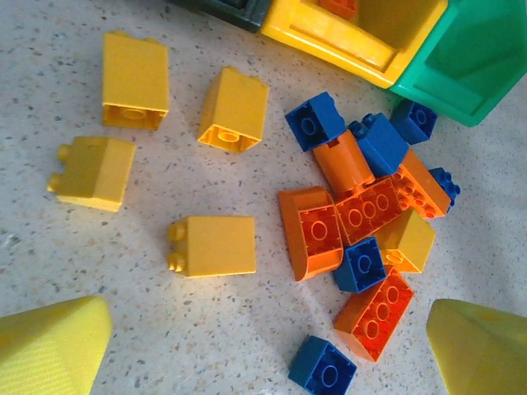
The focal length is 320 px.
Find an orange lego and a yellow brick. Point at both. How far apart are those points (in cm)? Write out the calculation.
Orange lego: pixel (308, 207), depth ~ 21.5 cm
Yellow brick: pixel (212, 246), depth ~ 16.8 cm
Gap in the image plane ~ 6.0 cm
Depth gap = 21.5 - 16.8 = 4.7 cm
Distance = sqrt(gap in the image plane**2 + depth gap**2) = sqrt(6.0**2 + 4.7**2) = 7.6 cm
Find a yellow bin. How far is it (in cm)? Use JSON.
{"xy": [374, 44], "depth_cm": 23.5}
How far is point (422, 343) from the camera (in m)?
0.276
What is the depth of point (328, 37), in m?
0.223
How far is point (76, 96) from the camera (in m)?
0.177
